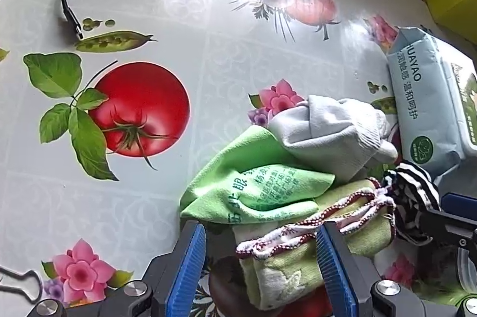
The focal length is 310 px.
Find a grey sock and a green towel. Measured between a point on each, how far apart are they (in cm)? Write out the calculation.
Grey sock: pixel (335, 131), depth ≈ 18.7 cm
Green towel: pixel (300, 256), depth ≈ 17.0 cm
Gap in the image plane ≈ 7.7 cm
Depth gap = 18.7 - 17.0 = 1.7 cm
Straight-line distance = √(gap in the image plane² + depth gap²) = √(7.7² + 1.7²) = 7.9 cm
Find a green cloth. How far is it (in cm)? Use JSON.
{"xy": [260, 186], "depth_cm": 18.0}
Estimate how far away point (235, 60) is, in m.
0.226
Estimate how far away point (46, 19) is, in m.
0.175
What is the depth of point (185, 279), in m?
0.087
